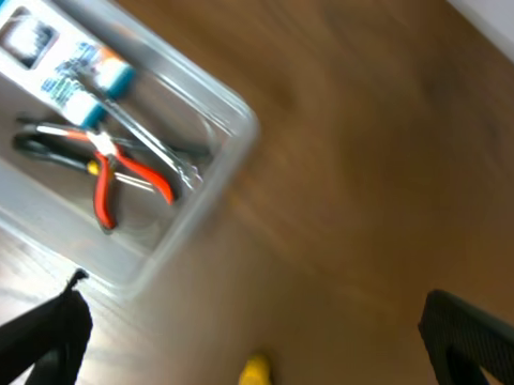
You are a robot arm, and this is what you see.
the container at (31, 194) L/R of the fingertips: Left
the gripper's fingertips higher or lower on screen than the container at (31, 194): Lower
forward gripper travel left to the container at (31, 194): 249 millimetres
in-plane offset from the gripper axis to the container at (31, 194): Left by 230 millimetres, then down by 79 millimetres
